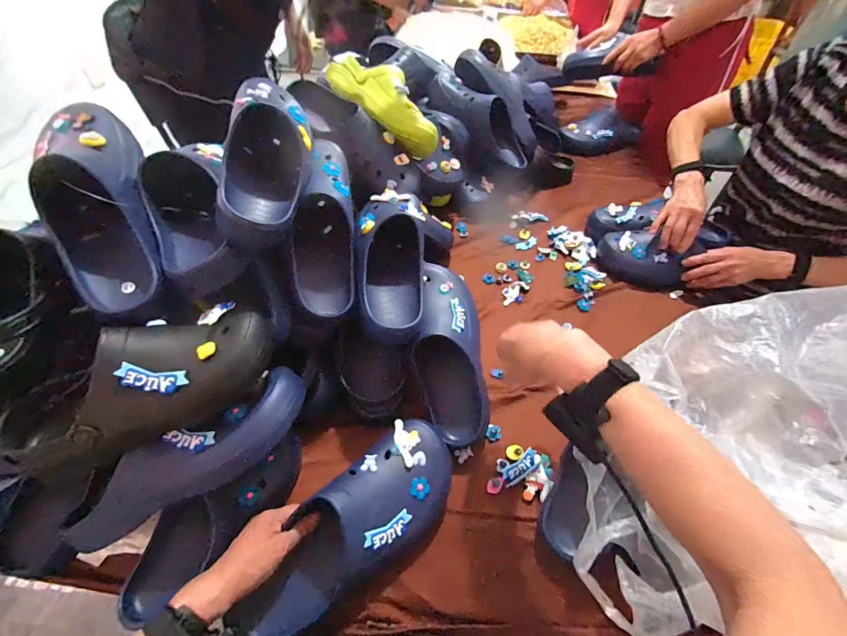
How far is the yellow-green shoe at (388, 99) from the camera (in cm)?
70.3
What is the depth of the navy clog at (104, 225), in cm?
42.4
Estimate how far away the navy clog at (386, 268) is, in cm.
54.0
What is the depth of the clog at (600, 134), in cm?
109.4
